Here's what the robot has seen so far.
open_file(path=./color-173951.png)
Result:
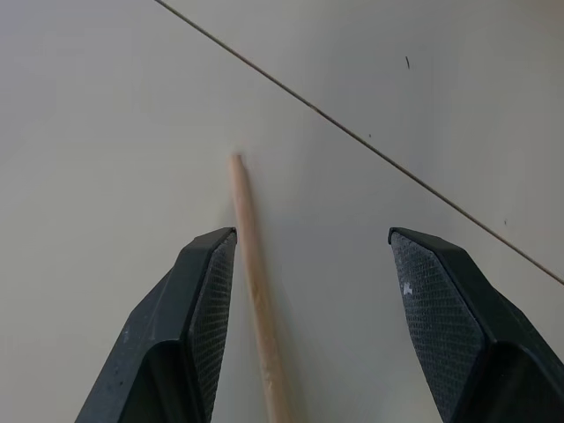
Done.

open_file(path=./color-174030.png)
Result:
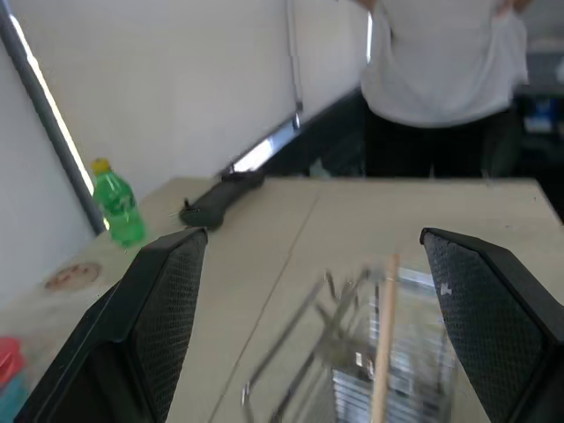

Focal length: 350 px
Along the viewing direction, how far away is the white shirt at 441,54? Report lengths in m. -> About 0.783 metres.
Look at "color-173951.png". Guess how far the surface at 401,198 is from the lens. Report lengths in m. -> It's roughly 0.134 metres from the lens.
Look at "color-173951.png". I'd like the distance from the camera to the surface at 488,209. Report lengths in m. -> Estimated at 0.142 metres.
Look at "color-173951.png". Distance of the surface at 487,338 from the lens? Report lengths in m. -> It's roughly 0.058 metres from the lens.
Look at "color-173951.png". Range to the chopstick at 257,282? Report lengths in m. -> Roughly 0.115 metres from the viewpoint.
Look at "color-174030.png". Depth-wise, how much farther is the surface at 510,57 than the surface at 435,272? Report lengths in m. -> Looks like 0.679 metres.
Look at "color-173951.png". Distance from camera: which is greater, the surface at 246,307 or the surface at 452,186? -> The surface at 452,186 is the more distant one.
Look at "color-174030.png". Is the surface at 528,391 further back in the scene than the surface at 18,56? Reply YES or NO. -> NO
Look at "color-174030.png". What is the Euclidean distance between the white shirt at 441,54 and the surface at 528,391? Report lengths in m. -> It's about 0.883 metres.
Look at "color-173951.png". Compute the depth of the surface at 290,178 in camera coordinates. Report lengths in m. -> Maybe 0.123 metres.
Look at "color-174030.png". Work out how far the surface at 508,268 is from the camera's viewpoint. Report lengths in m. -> About 0.071 metres from the camera.
